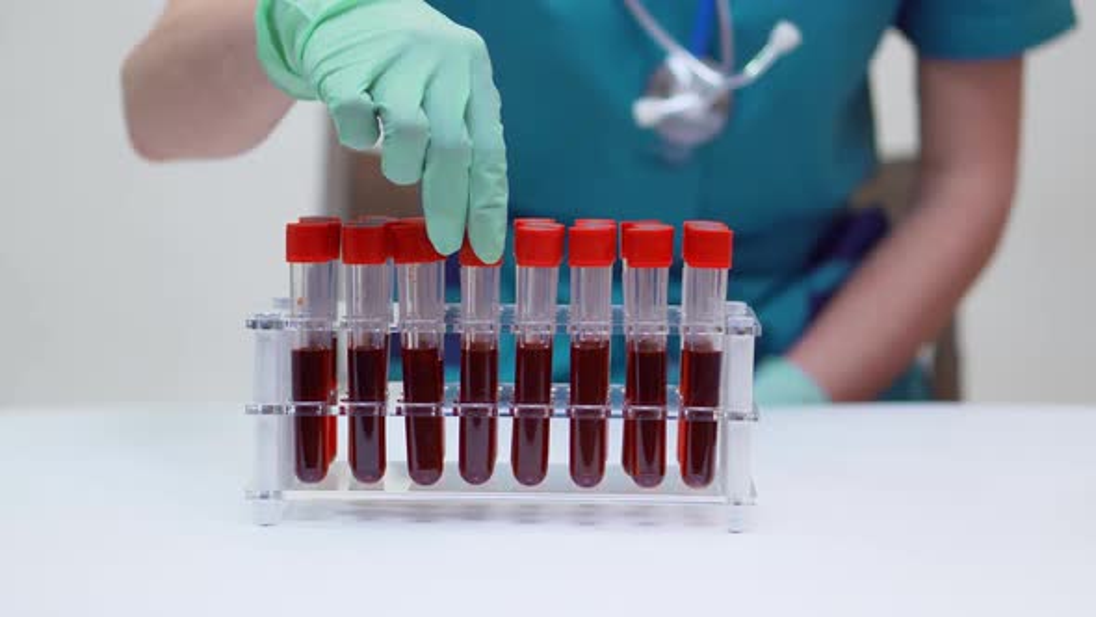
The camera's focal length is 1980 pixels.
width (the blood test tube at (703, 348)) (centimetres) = 1.6
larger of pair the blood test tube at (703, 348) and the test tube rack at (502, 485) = test tube rack
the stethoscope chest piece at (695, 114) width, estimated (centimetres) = 4.7
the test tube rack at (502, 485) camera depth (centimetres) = 76.8
